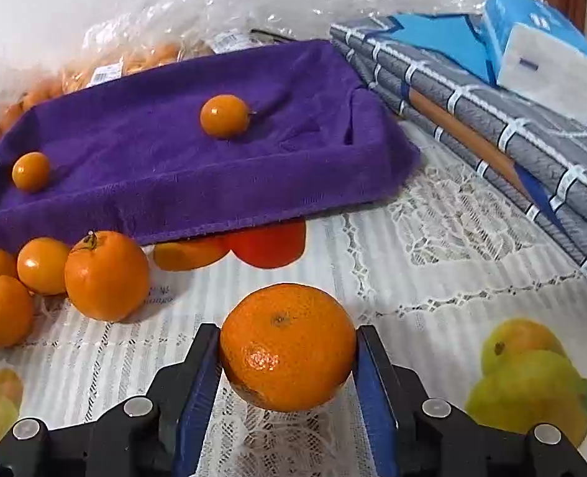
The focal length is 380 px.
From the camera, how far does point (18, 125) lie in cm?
30.4

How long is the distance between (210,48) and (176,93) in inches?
2.91

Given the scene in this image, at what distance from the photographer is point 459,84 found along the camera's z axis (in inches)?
7.96

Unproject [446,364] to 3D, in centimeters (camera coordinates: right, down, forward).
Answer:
(5.9, 4.8, 13.2)

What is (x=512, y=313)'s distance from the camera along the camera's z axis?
14.2cm

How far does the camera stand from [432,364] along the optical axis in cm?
13.3

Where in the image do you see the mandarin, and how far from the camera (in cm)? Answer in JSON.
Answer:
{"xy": [287, 346], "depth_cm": 9.9}

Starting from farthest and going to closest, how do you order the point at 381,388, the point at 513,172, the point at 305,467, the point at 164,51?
the point at 164,51
the point at 513,172
the point at 305,467
the point at 381,388

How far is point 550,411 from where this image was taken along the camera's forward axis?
0.108 m

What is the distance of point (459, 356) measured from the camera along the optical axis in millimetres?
133

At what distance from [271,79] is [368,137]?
0.537 feet

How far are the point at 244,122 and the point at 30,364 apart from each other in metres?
0.197

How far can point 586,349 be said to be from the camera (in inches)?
4.77

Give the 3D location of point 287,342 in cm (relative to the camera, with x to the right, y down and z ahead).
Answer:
(-0.2, 2.8, 9.9)

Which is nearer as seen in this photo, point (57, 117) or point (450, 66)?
point (450, 66)

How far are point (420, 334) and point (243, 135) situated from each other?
17.6 centimetres

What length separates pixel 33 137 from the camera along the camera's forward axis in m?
0.315

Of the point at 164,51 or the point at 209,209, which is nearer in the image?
the point at 209,209
